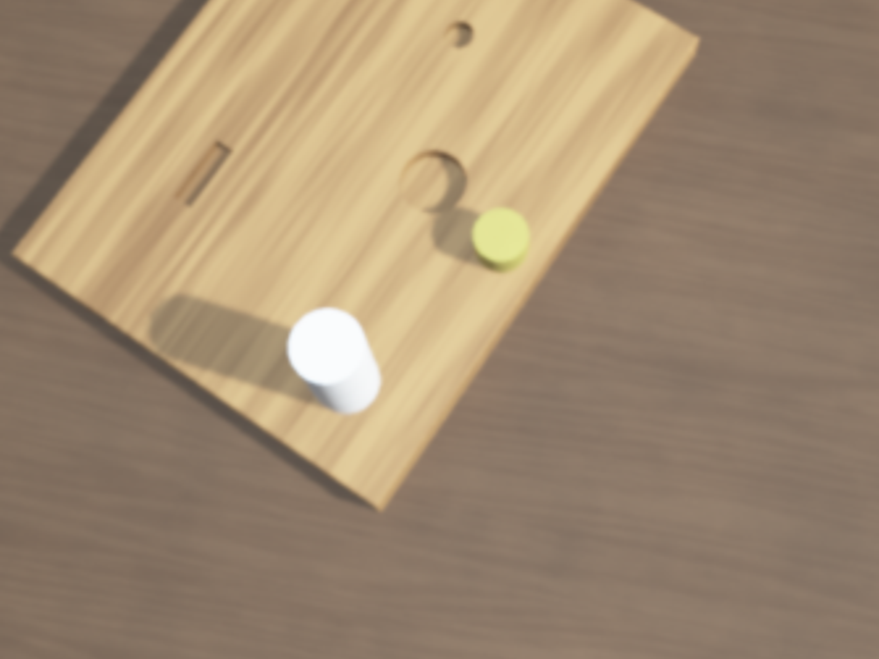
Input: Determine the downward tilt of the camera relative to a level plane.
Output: About 76°.
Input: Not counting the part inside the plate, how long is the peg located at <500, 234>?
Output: About 13 millimetres.
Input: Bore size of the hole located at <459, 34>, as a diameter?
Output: About 10 millimetres.
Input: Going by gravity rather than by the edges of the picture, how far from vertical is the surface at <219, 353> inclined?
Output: About 90°.
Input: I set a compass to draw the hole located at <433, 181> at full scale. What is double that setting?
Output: About 22 millimetres.
